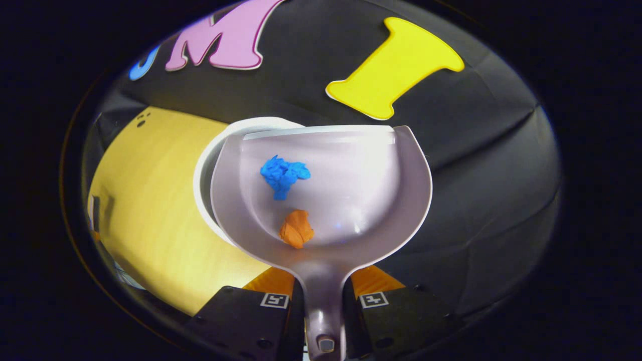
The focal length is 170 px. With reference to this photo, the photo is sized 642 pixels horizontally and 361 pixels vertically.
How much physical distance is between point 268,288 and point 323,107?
16.56 inches

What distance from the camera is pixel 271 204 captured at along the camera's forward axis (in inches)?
5.88

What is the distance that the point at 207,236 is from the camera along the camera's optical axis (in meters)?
0.23

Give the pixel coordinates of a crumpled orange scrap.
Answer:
(297, 229)

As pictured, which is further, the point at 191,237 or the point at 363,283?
the point at 191,237

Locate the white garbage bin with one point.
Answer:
(211, 155)

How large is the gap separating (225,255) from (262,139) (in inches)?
9.31

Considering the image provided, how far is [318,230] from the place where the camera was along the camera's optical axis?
0.14 m

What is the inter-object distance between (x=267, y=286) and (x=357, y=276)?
0.201 ft

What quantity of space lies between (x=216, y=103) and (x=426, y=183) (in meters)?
0.55

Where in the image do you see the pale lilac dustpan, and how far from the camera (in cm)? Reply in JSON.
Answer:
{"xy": [391, 200], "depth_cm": 13.9}

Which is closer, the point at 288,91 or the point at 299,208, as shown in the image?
the point at 299,208

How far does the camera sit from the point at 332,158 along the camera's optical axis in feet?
0.51

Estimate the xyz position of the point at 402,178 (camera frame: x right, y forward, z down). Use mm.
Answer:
(78, 142, -7)

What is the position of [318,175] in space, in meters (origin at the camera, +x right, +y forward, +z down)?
(-0.003, 0.154, -0.010)

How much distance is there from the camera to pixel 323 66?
0.871 ft

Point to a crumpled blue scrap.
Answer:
(283, 175)

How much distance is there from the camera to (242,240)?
0.342 feet

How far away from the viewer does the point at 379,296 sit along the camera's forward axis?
6.0cm

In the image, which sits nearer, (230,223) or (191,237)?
(230,223)

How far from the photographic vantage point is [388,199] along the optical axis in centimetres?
14.1
